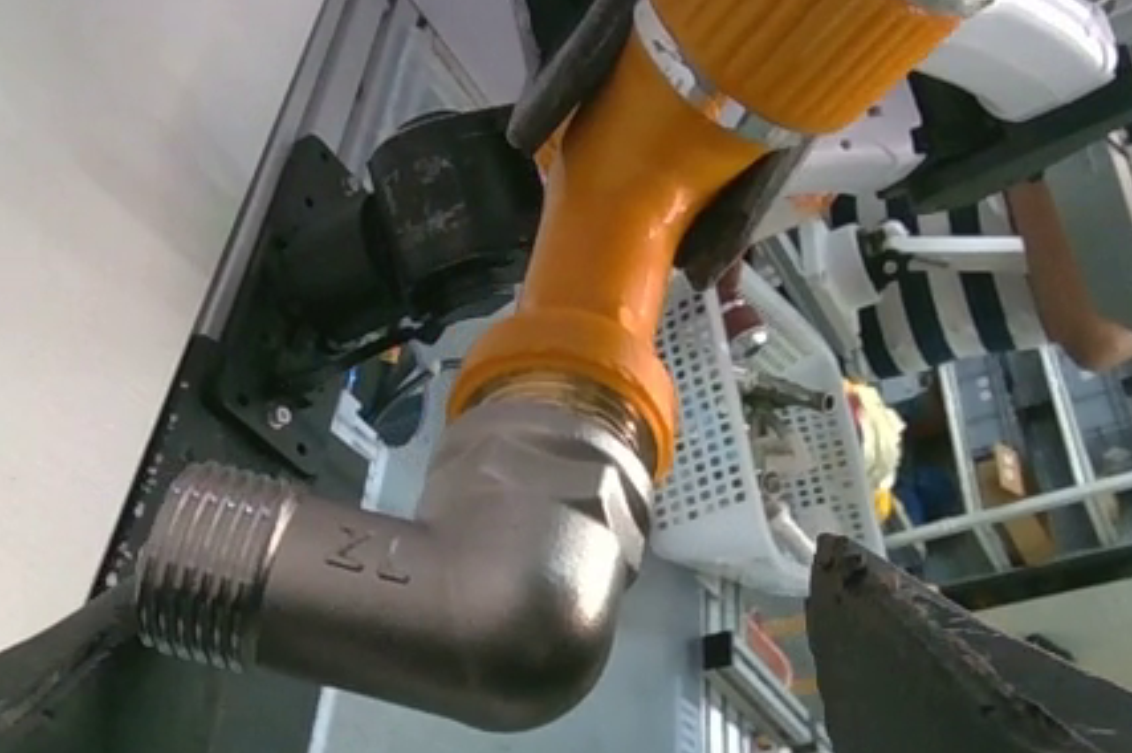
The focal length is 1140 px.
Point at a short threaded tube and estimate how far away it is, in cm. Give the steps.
Location: (224, 513)
Edges: (184, 658), (235, 469)
Span in the image = sqrt((235 - 184)^2 + (658 - 469)^2) = 196 px
Actual span ≈ 1.9 cm
Distance = focal length * actual span / span in the image = 1140 * 1.9 / 196 = 11.1 cm
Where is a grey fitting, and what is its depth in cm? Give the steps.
Location: (444, 611)
Edges: (176, 483), (625, 589)
Span in the image = sqrt((625 - 176)^2 + (589 - 483)^2) = 461 px
Actual span ≈ 4.6 cm
Distance = focal length * actual span / span in the image = 1140 * 4.6 / 461 = 11.4 cm
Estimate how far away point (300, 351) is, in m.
0.564
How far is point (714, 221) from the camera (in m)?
0.168
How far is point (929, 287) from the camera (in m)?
1.498
